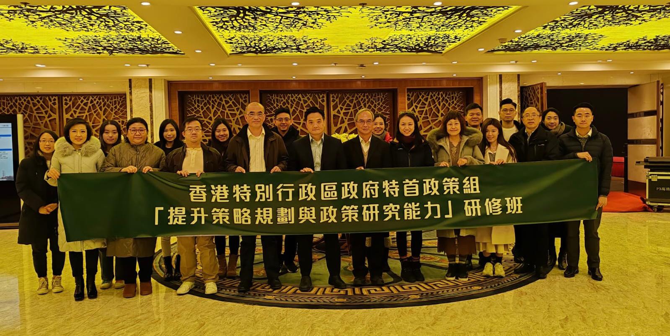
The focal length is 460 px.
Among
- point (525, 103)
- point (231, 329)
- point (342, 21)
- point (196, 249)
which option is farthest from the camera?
point (525, 103)

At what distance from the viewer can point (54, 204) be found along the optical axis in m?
3.45

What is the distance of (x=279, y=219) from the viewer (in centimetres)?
340

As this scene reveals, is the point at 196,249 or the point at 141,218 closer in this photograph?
the point at 141,218

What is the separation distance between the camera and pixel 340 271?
12.6 feet

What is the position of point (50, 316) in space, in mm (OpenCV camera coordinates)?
(-1898, 989, 3070)

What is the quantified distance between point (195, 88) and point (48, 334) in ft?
24.1

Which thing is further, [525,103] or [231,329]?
[525,103]

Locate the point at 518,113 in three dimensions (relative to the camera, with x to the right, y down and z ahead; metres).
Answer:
(3.88, -1.15, 9.76)

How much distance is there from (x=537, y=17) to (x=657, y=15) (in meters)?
1.77

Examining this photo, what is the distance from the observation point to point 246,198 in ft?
11.1

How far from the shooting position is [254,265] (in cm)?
435

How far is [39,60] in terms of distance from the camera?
24.7 ft

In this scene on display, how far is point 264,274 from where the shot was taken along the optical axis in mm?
3998

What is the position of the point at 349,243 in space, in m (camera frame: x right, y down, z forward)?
(0.15, 0.76, 4.61)

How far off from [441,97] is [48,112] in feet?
27.3

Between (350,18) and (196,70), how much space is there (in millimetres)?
3998

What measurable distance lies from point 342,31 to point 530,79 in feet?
17.1

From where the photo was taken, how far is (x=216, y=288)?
3467 millimetres

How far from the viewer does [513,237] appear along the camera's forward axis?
3547 millimetres

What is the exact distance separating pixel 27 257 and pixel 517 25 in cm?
607

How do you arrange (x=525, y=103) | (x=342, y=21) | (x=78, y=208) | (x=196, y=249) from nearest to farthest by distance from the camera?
1. (x=78, y=208)
2. (x=196, y=249)
3. (x=342, y=21)
4. (x=525, y=103)

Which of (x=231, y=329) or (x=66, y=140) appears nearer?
(x=231, y=329)
